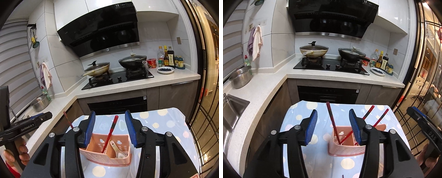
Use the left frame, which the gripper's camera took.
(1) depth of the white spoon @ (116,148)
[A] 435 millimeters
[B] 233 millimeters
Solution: B
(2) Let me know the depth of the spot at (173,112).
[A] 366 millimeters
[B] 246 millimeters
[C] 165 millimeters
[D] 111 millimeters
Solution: A
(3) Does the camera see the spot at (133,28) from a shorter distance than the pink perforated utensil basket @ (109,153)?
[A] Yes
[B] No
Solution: B
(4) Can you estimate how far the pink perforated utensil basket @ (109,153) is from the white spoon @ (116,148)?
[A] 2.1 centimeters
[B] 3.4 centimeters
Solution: B
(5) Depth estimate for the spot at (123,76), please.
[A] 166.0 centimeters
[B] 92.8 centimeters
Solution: B
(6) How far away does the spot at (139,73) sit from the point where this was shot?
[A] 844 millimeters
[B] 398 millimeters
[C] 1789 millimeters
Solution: A
